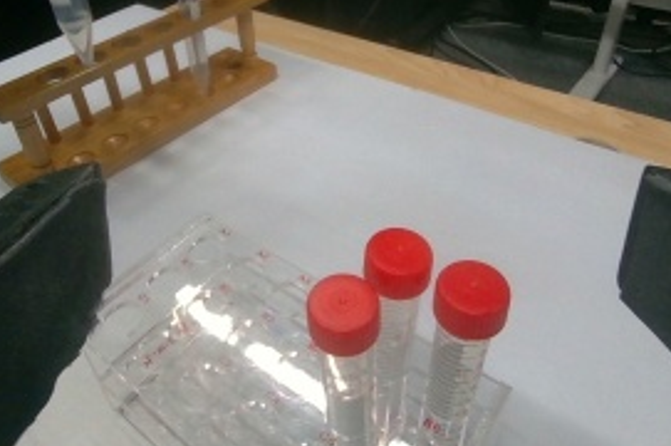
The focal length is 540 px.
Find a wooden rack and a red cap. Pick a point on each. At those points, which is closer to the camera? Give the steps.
Wooden rack: at (115, 135), depth: about 42.5 cm
Red cap: at (399, 253), depth: about 16.3 cm
Compare the depths: 16.3 < 42.5
Closer: red cap
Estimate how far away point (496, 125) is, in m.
0.434
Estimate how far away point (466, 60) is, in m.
1.821
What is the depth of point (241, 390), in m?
0.192
